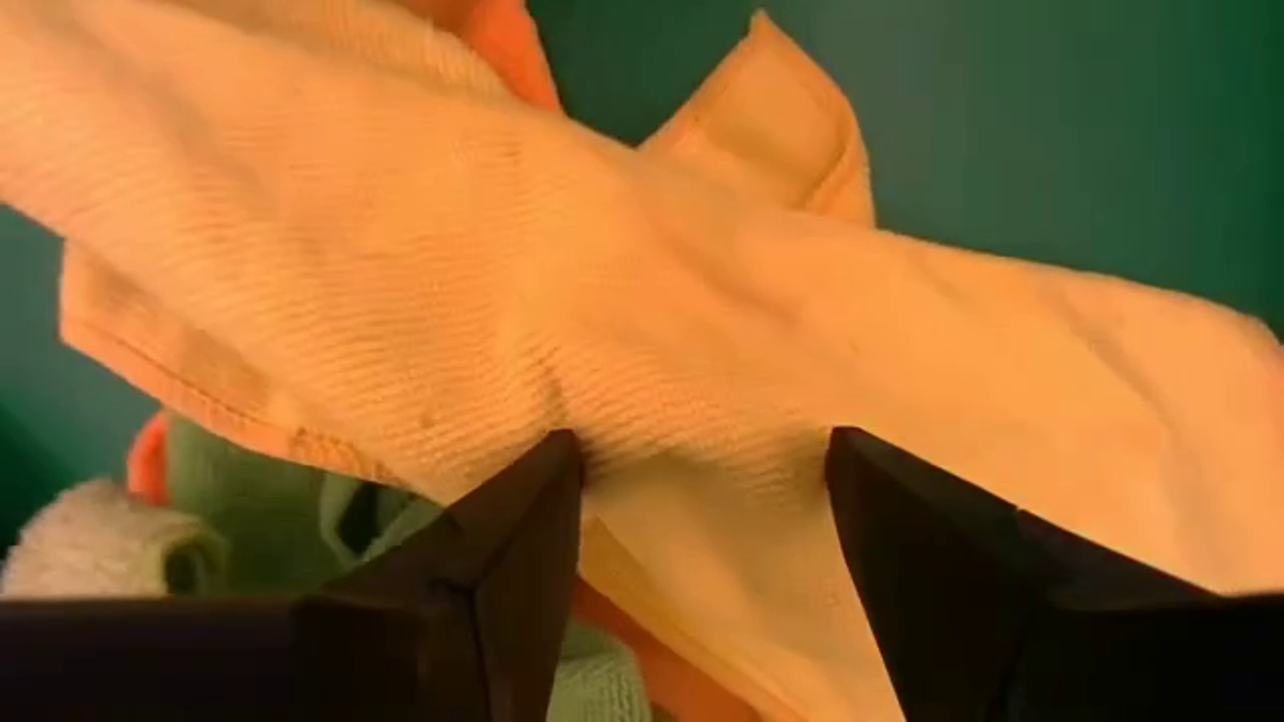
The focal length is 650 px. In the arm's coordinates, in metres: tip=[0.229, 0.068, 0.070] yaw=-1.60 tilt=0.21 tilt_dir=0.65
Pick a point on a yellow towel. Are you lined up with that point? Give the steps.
Yellow towel: at (691, 472)
Where the gripper would land: (703, 463)
Error right in the image ≈ -0.002 m
Error up in the image ≈ -0.002 m
Image right, in the arm's axes = (cos(yaw), sin(yaw)) = (cos(-1.60), sin(-1.60)) = (-0.029, -1.000)
Image up, in the arm's axes = (-sin(yaw), cos(yaw)) = (1.000, -0.029)
Move = error right × image right + error up × image up = -0.002 × (-0.029, -1.000) + (-0.002) × (1.000, -0.029) = (-0.002, 0.002) m
Goal = tip + move = (0.229, 0.068) + (-0.002, 0.002) = (0.227, 0.070) m
Length of the move = √((-0.002)² + 0.002²) = 0.003 m
Lined up (within 0.02 m)? 0.003 < 0.02, so yes
